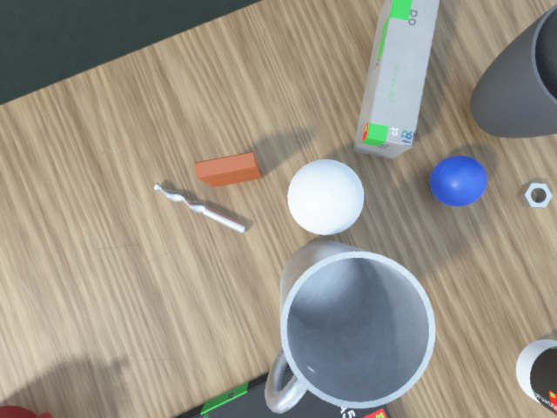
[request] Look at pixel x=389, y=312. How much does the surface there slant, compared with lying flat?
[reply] Around 90 degrees
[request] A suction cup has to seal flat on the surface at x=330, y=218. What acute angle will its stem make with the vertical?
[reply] Around 36 degrees
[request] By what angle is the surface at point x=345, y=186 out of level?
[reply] Around 24 degrees
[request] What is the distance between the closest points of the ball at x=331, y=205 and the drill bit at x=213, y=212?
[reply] Around 41 mm
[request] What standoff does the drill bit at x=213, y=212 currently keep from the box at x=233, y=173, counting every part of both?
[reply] Around 16 mm
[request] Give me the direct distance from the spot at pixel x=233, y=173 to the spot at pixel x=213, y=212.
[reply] Around 52 mm
